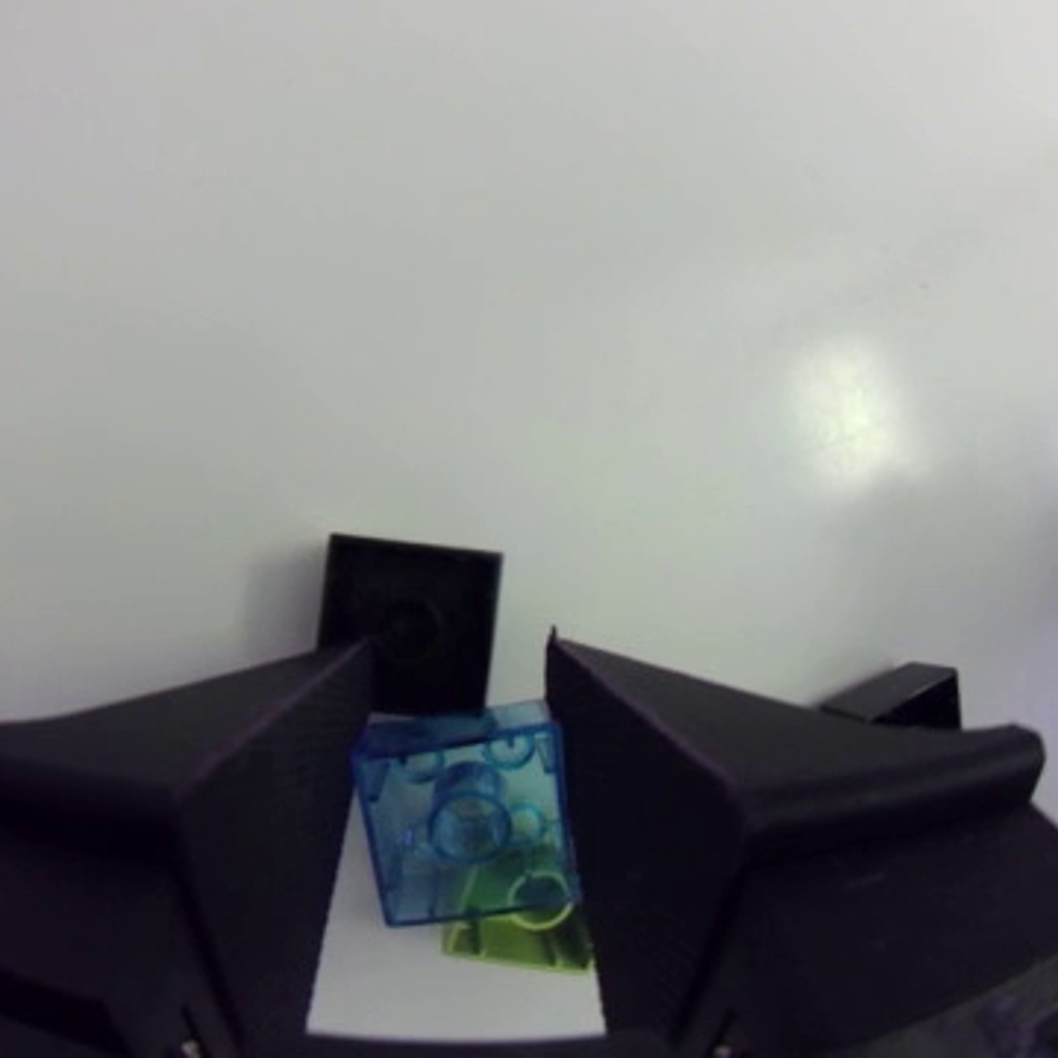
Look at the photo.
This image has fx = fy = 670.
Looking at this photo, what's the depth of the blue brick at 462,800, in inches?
I'd estimate 4.1 inches.
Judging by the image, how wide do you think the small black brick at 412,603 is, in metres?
Around 0.031 metres across.
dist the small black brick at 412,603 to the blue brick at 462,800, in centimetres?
~3.6 centimetres
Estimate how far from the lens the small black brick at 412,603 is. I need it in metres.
Maybe 0.117 metres.
